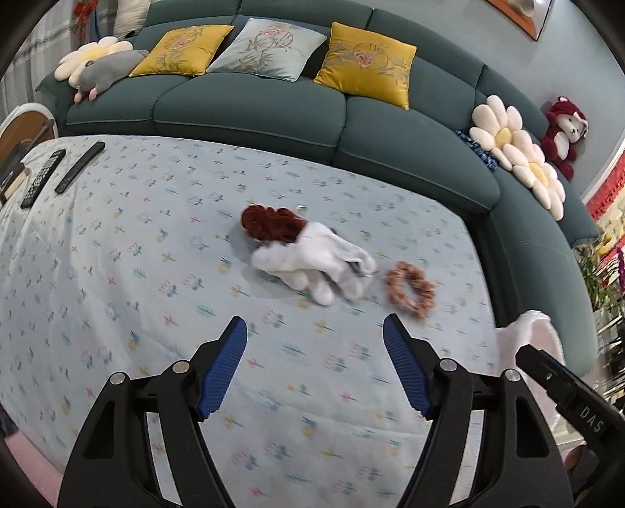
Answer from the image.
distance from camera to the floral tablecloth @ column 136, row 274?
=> 8.8 inches
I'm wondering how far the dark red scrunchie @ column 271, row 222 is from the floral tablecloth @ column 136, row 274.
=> 6.8 inches
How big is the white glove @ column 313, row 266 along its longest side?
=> 6.7 inches
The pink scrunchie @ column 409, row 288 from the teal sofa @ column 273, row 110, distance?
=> 26.7 inches
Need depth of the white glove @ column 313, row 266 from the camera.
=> 9.7 inches
